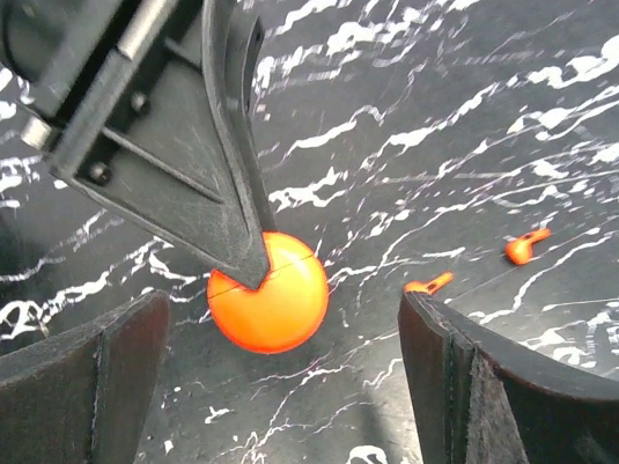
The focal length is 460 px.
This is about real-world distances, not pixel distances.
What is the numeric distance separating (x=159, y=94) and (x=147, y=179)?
3.2 centimetres

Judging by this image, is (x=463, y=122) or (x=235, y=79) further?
(x=463, y=122)

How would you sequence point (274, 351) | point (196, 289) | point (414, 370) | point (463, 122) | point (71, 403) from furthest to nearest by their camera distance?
point (463, 122) → point (196, 289) → point (274, 351) → point (414, 370) → point (71, 403)

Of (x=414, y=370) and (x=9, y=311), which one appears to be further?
(x=9, y=311)

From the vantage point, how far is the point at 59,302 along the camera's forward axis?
332 mm

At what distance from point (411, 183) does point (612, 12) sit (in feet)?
0.793

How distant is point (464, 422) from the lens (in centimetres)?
9.2

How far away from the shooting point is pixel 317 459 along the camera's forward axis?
10.40 inches

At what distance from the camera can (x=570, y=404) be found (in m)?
0.057

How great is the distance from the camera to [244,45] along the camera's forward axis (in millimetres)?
204

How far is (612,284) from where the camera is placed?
289mm

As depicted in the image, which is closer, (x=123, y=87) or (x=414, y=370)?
(x=414, y=370)

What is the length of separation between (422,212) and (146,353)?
244 mm

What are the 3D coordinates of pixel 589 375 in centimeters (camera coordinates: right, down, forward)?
(4.8, 2.4, 7.6)

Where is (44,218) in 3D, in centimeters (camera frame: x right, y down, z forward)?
(-21.5, -1.1, 36.7)

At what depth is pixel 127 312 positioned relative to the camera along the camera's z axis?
115mm

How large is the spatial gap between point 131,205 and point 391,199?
206 millimetres

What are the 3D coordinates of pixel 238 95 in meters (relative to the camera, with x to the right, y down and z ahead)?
(-0.031, -0.060, 0.201)

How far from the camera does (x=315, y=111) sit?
38.1 cm

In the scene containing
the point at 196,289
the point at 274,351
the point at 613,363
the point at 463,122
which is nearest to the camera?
the point at 274,351

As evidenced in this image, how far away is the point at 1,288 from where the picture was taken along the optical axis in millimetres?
343

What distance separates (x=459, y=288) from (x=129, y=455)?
0.238 meters

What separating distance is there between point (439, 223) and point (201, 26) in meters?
0.213
